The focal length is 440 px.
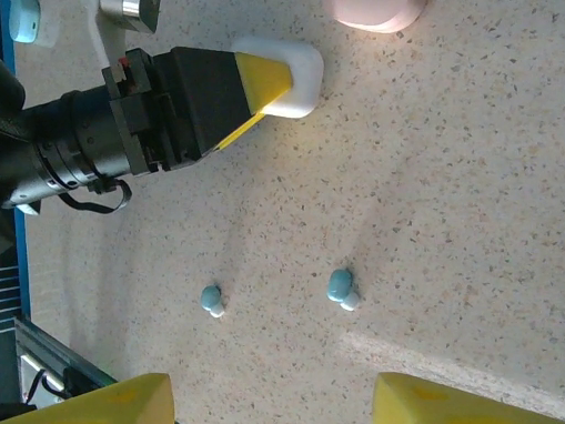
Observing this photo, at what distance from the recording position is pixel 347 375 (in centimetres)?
29.5

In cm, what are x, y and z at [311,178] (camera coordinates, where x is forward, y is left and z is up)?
(30.4, -2.0, 2.3)

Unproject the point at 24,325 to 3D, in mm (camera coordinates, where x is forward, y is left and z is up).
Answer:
(704, 435, -192)

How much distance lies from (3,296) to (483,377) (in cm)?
76.7

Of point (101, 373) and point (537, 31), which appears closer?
point (537, 31)

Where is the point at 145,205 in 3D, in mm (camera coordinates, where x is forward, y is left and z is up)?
(440, 140, 6)

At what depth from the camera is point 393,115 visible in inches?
10.35

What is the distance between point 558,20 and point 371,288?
0.170 metres

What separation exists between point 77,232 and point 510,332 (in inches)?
19.78

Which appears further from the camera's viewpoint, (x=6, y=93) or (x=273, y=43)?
(x=273, y=43)

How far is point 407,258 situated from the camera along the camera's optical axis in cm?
26.2

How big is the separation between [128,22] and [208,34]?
12.2cm

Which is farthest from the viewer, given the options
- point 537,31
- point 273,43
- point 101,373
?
point 101,373

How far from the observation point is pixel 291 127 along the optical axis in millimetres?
313

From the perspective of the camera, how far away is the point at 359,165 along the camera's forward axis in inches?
11.01

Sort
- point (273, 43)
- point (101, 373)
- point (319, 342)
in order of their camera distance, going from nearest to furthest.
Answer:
1. point (273, 43)
2. point (319, 342)
3. point (101, 373)

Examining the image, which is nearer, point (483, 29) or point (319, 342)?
point (483, 29)

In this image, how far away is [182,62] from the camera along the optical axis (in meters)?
0.232

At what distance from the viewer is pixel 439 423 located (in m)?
0.066

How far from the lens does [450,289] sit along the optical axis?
247 mm

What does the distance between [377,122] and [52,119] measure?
0.190 meters

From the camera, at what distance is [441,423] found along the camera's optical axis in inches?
2.61
